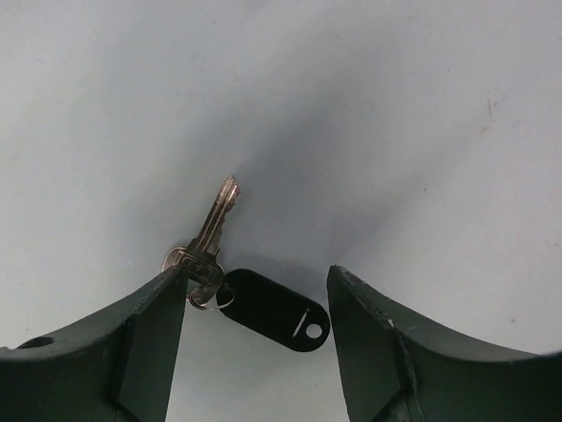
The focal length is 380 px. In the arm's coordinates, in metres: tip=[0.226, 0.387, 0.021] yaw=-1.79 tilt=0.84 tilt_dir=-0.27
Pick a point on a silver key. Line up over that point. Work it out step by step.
Silver key: pixel (199, 258)
Spot straight below the gripper: (256, 273)
Error right in the image ≈ -0.023 m
Error up in the image ≈ 0.007 m
Image right, in the arm's axes = (cos(yaw), sin(yaw)) = (cos(-1.79), sin(-1.79)) = (-0.217, -0.976)
Image up, in the arm's axes = (-sin(yaw), cos(yaw)) = (0.976, -0.217)
Move = error right * image right + error up * image up = -0.023 * (-0.217, -0.976) + 0.007 * (0.976, -0.217) = (0.012, 0.021) m
New position = tip + move = (0.226, 0.387) + (0.012, 0.021) = (0.238, 0.408) m
Distance to move = sqrt(0.012^2 + 0.021^2) = 0.024 m
Lined up before the move (within 0.02 m)? 0.024 >= 0.02, so no
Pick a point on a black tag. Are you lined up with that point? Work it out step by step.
Black tag: pixel (265, 306)
Spot straight below the gripper: (256, 273)
Error right in the image ≈ 0.003 m
Error up in the image ≈ -0.014 m
Image right, in the arm's axes = (cos(yaw), sin(yaw)) = (cos(-1.79), sin(-1.79)) = (-0.217, -0.976)
Image up, in the arm's axes = (-sin(yaw), cos(yaw)) = (0.976, -0.217)
Move = error right * image right + error up * image up = 0.003 * (-0.217, -0.976) + (-0.014) * (0.976, -0.217) = (-0.014, 0.000) m
New position = tip + move = (0.226, 0.387) + (-0.014, 0.000) = (0.212, 0.387) m
Distance to move = sqrt((-0.014)^2 + 0.000^2) = 0.014 m
Lined up (within 0.02 m)? 0.014 < 0.02, so yes
